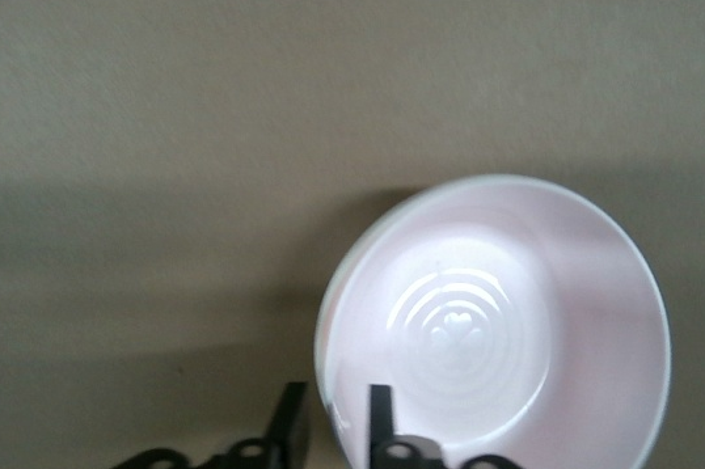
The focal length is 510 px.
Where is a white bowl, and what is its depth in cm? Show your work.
Pixel: (494, 299)
Edge pixels: (320, 316), (668, 359)
Apparent size = sqrt((668 - 320)^2 + (359 - 316)^2) = 351 px
Actual size: about 12.2 cm
Distance from the camera = focal length * actual size / apparent size = 510 * 12.2 / 351 = 17.7 cm
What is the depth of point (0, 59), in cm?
18.1
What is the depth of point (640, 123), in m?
0.211
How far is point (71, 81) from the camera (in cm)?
18.5
